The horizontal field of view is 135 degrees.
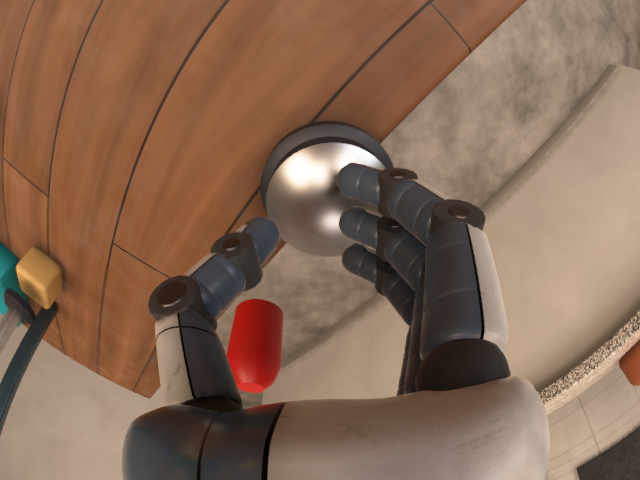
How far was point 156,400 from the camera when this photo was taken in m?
2.218

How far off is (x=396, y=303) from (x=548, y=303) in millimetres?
1023

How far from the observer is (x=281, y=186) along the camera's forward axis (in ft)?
0.531

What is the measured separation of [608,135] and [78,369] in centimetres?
437.9

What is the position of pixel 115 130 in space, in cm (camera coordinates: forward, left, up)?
(16.1, 16.4, 8.8)

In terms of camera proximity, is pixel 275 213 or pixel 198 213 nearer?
pixel 275 213

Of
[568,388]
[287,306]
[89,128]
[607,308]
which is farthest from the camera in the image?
[287,306]

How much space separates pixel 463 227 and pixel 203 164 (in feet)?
0.601

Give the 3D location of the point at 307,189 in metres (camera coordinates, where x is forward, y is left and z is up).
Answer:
(0.158, 0.007, 0.030)

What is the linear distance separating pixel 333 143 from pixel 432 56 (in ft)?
0.323

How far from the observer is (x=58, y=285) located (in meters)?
0.241

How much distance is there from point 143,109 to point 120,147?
0.041 meters

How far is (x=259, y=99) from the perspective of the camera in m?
0.162

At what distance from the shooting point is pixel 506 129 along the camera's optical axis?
3.155 feet

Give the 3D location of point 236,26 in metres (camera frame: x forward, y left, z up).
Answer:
(0.130, 0.054, 0.137)

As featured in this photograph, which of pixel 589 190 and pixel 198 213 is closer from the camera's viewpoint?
pixel 198 213

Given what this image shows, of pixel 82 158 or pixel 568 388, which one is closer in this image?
pixel 82 158

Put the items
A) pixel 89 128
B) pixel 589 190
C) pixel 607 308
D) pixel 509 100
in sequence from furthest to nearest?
pixel 509 100
pixel 589 190
pixel 607 308
pixel 89 128

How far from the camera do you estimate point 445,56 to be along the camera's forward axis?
5.68 inches

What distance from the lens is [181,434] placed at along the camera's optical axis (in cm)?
3.2

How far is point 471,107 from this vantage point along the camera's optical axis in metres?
0.915

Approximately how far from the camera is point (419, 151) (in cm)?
103.9

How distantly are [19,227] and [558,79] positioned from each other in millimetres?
1827
